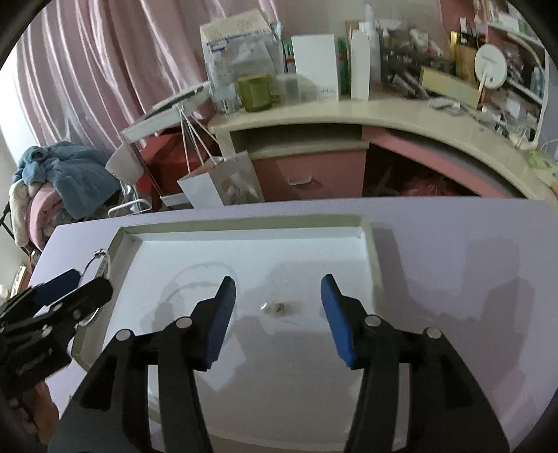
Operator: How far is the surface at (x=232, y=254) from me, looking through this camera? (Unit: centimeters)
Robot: 20.7 centimeters
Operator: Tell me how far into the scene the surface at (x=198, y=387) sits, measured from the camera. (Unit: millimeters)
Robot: 127 millimeters
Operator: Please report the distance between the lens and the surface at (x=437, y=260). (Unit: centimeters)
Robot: 16.0 centimeters
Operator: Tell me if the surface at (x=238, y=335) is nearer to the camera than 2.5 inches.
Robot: no
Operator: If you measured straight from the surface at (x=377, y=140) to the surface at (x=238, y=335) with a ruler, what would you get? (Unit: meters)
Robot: 0.518 meters
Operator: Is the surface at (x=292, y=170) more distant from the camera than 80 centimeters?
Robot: no
